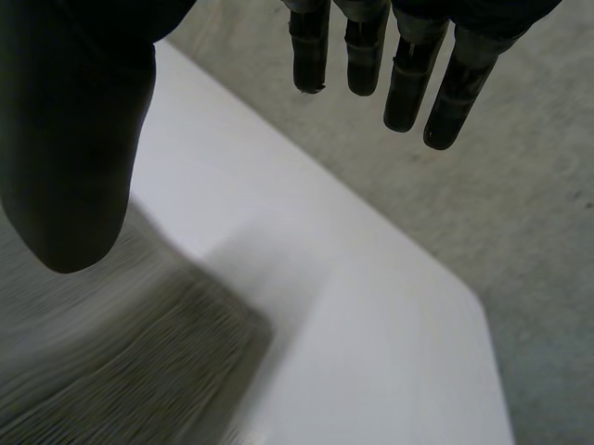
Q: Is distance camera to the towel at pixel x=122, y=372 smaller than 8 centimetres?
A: No.
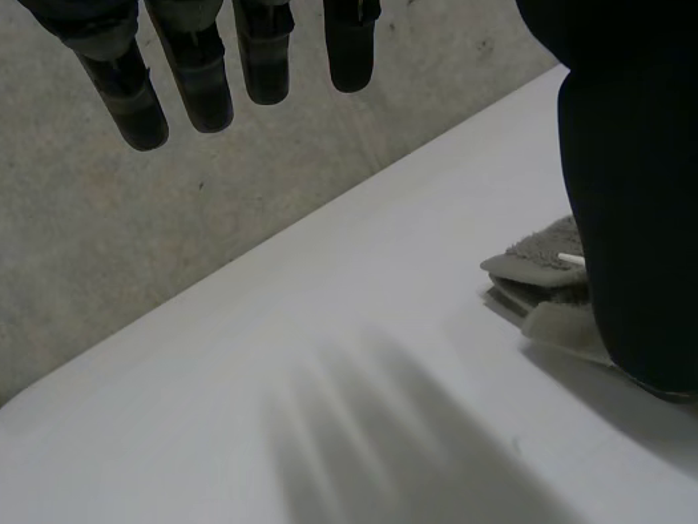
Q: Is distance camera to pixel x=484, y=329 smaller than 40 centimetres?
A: Yes.
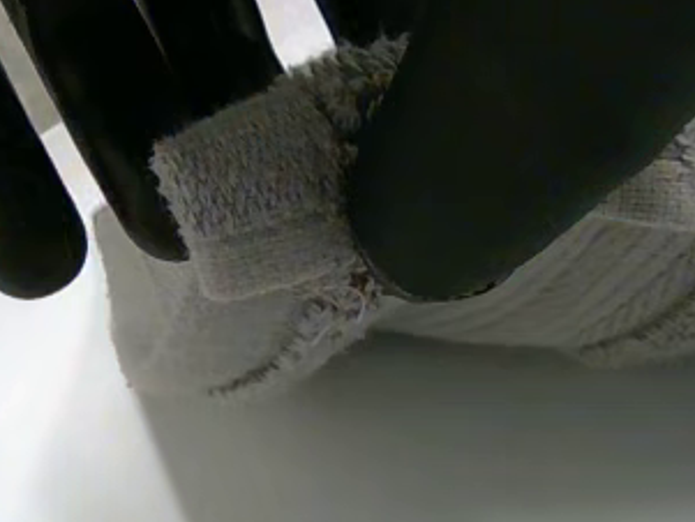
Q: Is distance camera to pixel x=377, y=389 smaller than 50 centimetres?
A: Yes.
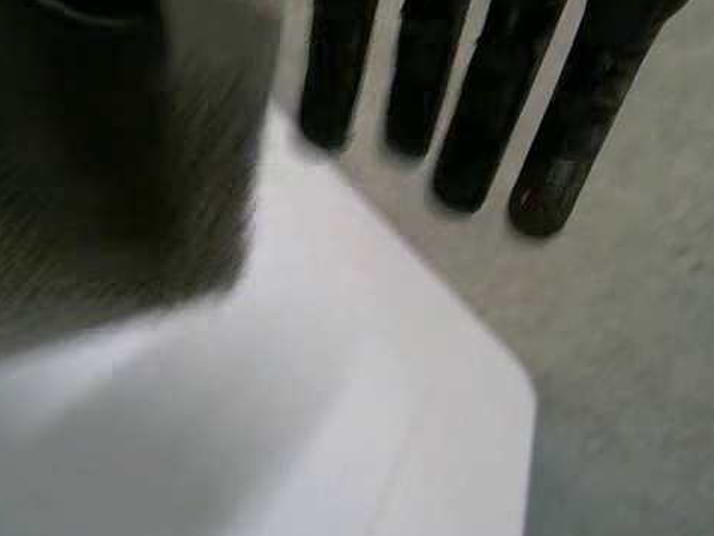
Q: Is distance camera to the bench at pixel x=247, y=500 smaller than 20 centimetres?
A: No.
